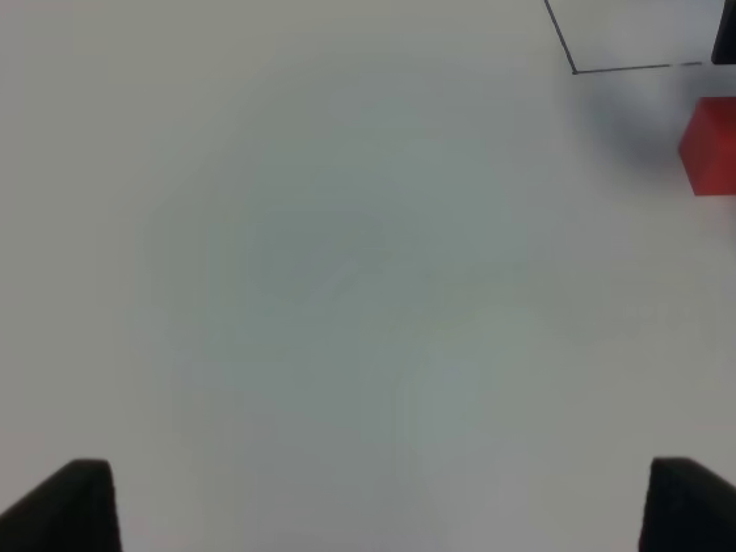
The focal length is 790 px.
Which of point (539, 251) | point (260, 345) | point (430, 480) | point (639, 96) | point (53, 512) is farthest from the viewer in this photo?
point (639, 96)

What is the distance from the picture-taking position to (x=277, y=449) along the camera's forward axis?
366 millimetres

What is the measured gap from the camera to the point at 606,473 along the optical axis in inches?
14.33

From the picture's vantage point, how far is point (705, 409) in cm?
38.5

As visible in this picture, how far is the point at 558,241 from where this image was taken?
1.466 feet

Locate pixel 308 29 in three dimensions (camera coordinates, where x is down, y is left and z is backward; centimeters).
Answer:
(-16.7, 4.0, -54.6)

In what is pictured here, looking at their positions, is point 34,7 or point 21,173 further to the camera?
point 34,7

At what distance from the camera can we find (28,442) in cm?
36.4

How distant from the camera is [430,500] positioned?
13.92 inches

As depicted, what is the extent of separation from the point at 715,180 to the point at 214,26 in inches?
13.13

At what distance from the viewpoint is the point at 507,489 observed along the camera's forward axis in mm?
358

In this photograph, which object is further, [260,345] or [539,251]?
[539,251]

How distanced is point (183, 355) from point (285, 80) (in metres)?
0.209

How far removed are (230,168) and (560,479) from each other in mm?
253

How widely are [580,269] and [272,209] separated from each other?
0.175 metres

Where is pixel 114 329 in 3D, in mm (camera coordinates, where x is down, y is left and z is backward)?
(27, 127, -401)

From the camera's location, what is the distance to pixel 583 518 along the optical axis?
351mm

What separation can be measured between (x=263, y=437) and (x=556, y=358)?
0.151m

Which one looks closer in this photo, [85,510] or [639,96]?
[85,510]

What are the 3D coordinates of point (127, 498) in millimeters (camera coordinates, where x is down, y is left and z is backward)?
(98, 105, -349)

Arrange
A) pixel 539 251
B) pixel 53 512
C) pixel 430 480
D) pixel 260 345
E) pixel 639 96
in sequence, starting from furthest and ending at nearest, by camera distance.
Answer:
pixel 639 96 > pixel 539 251 > pixel 260 345 > pixel 430 480 > pixel 53 512

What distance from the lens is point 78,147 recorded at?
47.4 centimetres

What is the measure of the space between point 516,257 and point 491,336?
5.5 centimetres
